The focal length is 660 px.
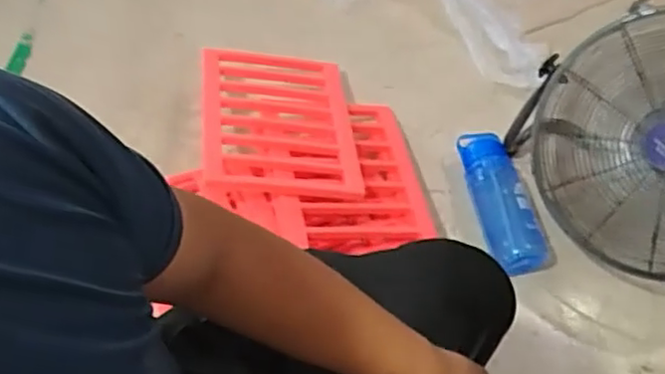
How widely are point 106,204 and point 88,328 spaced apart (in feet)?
0.21

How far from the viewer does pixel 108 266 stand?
313 mm

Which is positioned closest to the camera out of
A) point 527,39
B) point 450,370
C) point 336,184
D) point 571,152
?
point 450,370

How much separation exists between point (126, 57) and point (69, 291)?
135.0cm

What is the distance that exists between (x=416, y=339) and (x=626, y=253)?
711 millimetres

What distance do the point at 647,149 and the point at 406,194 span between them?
0.44 meters

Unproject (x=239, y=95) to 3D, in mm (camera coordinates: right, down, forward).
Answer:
(-187, -183, 1320)

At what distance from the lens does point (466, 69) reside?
150.3cm

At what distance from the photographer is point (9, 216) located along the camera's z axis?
272mm

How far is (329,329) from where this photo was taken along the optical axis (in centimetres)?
54.9

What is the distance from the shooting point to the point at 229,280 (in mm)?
524

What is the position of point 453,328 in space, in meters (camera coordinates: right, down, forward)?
(0.118, 0.139, 0.643)

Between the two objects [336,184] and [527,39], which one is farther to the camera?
[527,39]

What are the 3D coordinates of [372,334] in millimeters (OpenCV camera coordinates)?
(34, 126, 561)

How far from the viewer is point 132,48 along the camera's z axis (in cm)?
154.1

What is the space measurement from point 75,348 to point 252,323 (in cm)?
27.2

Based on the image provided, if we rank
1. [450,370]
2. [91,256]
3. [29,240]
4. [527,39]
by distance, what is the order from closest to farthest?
[29,240] < [91,256] < [450,370] < [527,39]

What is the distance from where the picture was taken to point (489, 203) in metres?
1.32

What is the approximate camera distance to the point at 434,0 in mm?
1529

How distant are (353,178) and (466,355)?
621 millimetres

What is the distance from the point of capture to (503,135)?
4.689 ft

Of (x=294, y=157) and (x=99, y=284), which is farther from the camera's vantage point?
(x=294, y=157)

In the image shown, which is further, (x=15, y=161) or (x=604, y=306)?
(x=604, y=306)
